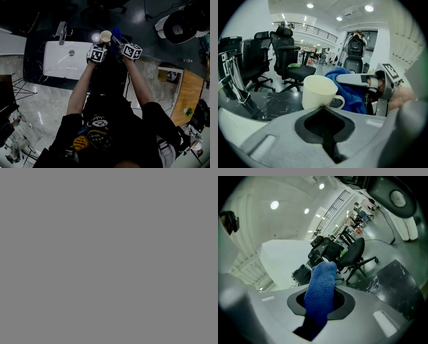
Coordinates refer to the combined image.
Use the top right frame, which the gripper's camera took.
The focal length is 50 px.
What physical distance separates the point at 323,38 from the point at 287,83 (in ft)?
18.924

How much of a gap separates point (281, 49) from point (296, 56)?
68.00 inches

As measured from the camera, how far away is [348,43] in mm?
657

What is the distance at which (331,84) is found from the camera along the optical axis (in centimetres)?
12.3

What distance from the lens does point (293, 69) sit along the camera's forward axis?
614mm

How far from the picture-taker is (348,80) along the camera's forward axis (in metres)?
0.106

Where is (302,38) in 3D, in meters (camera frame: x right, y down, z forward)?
(-2.050, -4.459, 3.794)

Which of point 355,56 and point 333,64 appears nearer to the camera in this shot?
point 355,56

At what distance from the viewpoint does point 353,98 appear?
0.300 ft

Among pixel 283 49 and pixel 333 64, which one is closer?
pixel 283 49

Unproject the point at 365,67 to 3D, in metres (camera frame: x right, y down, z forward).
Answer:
(2.454, -0.920, 2.249)

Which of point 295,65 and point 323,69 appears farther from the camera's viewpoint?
point 323,69

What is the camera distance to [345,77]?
112 millimetres

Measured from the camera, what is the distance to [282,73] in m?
0.462

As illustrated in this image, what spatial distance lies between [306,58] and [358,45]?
95.8 cm

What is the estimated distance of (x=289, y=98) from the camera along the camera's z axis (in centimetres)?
15.1

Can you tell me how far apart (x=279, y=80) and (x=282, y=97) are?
4.120 feet
